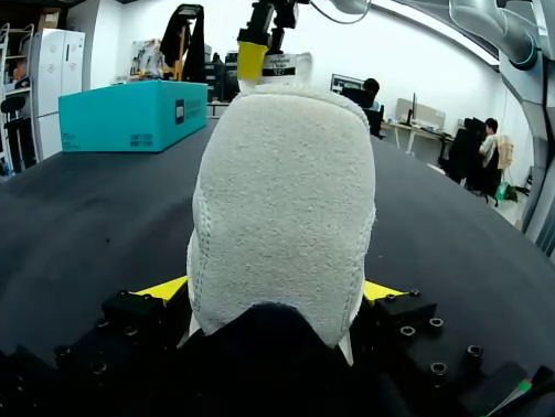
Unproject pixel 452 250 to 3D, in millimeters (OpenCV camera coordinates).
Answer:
(192, 50, 200)

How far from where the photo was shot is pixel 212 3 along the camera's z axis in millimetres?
2158

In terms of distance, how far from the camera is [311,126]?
0.063m

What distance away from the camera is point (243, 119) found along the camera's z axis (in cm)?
6.4

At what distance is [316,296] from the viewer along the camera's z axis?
0.066 metres

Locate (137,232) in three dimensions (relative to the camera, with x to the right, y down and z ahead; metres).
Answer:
(-0.125, 0.023, 0.182)

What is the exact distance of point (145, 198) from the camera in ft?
0.785

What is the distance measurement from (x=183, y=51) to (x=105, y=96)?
2210 mm

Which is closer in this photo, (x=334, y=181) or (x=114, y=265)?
(x=334, y=181)

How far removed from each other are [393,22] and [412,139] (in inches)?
71.37

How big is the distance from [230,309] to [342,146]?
5.9cm

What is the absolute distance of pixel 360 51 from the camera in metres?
2.537

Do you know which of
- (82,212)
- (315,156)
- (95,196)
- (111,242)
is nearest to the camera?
(315,156)

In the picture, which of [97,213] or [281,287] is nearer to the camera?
[281,287]

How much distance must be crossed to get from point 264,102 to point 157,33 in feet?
12.204

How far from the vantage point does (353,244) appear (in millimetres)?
65

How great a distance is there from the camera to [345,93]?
5.613ft

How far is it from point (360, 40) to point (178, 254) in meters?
3.498

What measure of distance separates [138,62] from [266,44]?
11.838 ft

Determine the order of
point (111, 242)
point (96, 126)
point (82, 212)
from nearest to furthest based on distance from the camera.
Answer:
point (111, 242)
point (82, 212)
point (96, 126)

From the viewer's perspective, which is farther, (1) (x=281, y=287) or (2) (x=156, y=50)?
(2) (x=156, y=50)

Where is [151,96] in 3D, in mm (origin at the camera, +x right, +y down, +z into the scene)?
(-228, -200, 342)

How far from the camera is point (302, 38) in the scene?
2470 millimetres
